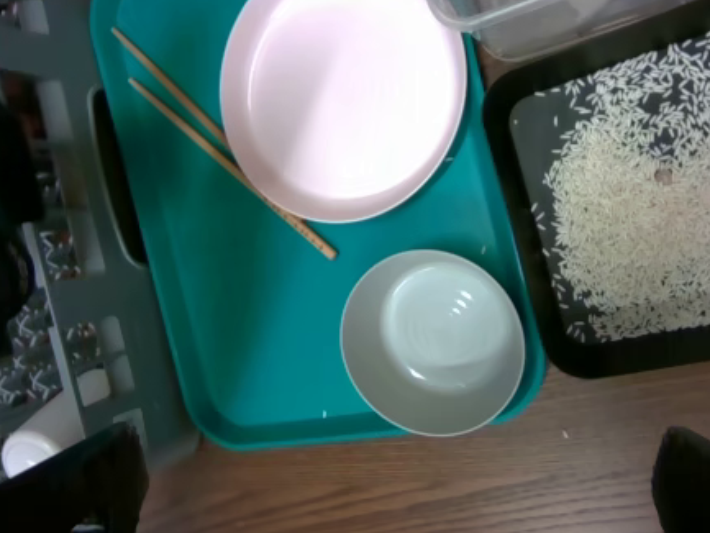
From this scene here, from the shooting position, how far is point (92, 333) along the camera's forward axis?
0.42m

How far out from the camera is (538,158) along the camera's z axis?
1.082 feet

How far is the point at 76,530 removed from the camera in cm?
8.2

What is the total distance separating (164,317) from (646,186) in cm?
38.0

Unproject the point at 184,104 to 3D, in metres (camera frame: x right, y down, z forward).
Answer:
(-0.136, -0.131, 0.438)

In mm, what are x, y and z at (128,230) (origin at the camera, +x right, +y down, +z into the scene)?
(-186, -30, 454)

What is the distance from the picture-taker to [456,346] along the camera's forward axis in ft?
1.21

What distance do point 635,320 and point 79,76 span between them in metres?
0.45

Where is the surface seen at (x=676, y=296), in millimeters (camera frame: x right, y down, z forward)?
(194, 18, 305)

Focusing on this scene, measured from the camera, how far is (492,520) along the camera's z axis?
14.88 inches

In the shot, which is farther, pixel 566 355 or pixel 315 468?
pixel 315 468

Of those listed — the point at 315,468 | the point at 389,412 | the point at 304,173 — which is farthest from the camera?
the point at 315,468

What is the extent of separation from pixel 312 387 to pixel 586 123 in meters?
0.28

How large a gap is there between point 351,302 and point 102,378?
0.661 ft

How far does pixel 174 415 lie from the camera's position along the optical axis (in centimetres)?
46.1

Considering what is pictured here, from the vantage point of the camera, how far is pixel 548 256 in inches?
13.17

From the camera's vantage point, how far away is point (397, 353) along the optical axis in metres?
0.39

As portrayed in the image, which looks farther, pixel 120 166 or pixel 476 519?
pixel 120 166

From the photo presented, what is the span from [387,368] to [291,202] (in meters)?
0.14

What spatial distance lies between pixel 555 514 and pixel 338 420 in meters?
0.17

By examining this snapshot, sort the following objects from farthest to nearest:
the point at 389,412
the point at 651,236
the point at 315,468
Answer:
the point at 315,468 → the point at 389,412 → the point at 651,236

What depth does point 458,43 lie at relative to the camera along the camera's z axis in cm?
32.9

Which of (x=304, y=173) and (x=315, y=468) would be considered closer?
(x=304, y=173)
